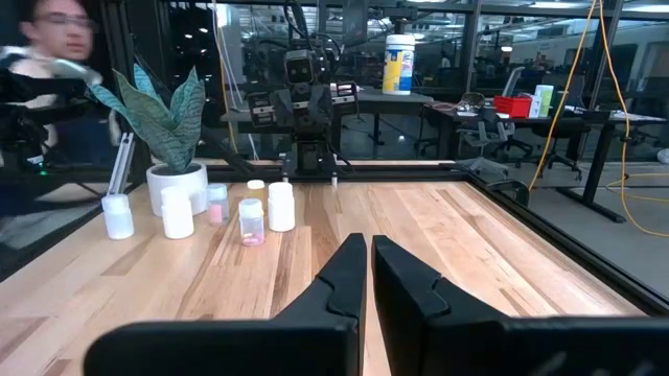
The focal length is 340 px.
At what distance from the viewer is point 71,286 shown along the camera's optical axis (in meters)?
0.382

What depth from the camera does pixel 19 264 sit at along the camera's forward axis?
1.374ft

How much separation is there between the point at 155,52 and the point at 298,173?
15.57 inches

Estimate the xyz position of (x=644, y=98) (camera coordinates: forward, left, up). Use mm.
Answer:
(3618, -3276, 966)

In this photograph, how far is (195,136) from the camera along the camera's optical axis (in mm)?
554

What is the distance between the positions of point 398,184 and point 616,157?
379.2cm

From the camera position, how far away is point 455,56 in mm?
3434

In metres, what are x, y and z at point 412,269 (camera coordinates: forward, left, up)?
(0.078, -0.016, -0.019)

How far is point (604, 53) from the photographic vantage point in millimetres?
3285

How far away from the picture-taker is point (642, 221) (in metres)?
2.558

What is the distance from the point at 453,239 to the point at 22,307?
0.530 m

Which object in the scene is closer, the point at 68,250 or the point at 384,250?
the point at 384,250

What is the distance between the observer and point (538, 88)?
2366mm

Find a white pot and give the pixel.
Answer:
(157,184)

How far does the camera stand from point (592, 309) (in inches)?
14.36

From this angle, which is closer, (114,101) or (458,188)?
(114,101)

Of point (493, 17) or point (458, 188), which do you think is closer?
point (458, 188)

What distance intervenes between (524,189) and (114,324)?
699 mm
